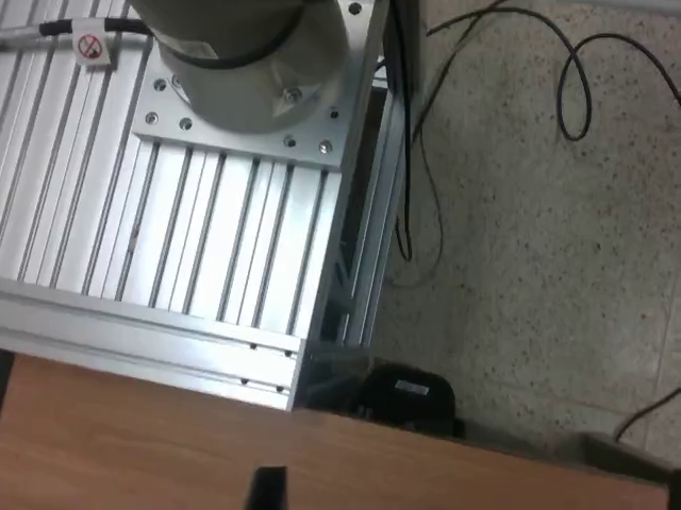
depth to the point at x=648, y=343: 1243 mm
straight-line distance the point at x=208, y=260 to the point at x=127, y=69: 190 mm
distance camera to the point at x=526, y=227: 1294 mm
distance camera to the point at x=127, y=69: 582 mm
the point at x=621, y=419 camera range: 1229 mm
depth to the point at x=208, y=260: 549 mm
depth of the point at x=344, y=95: 536 mm
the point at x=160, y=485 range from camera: 577 mm
